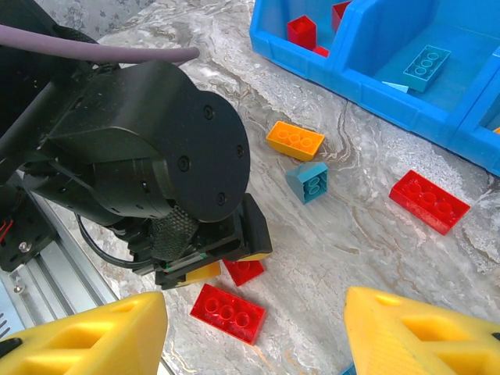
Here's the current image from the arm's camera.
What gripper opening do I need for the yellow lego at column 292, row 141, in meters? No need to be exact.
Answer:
0.04
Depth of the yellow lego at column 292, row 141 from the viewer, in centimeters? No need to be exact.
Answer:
37
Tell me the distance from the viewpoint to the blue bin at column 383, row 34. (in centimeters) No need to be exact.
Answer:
38
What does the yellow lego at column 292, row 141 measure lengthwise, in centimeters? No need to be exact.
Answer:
6
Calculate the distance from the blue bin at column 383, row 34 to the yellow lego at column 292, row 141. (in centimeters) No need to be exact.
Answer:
18
